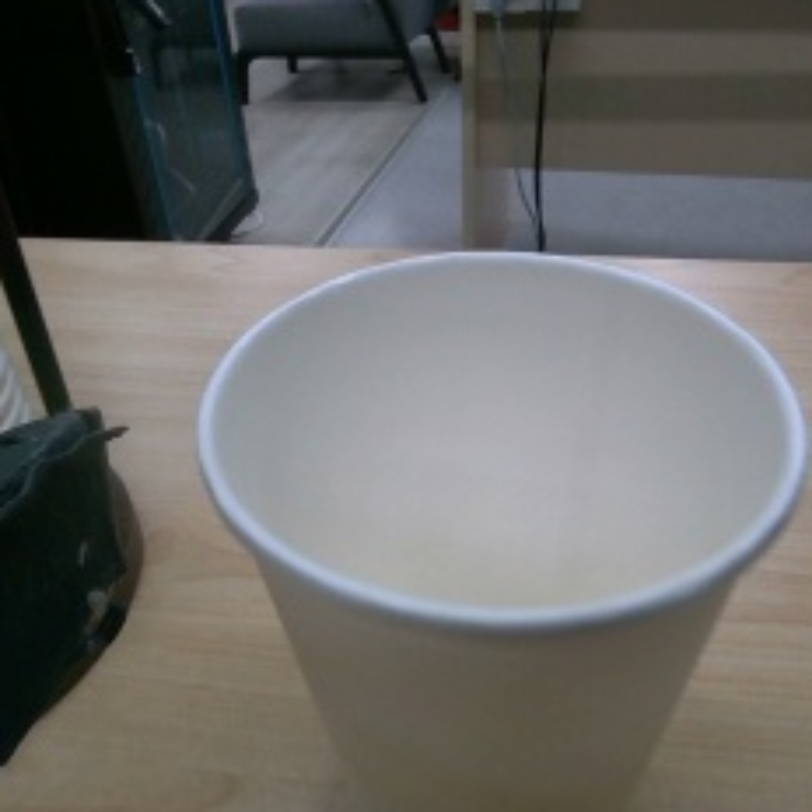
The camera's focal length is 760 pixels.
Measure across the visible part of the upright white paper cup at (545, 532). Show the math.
True span ≈ 5.5 cm
Endpoints: (232, 532), (782, 532)
Span in the image = 782 - 232 = 550 px
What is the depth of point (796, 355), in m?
0.263
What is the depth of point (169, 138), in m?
1.533
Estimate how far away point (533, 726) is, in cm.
8.2
